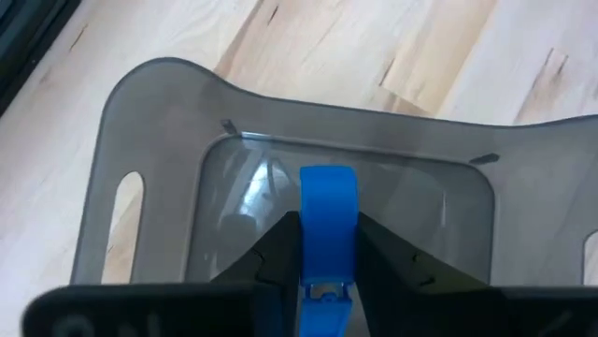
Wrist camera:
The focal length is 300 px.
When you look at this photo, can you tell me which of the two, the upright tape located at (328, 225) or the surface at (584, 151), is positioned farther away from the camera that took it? the surface at (584, 151)
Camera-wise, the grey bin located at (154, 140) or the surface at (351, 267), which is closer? the surface at (351, 267)
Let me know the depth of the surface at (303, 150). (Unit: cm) approx. 18 cm
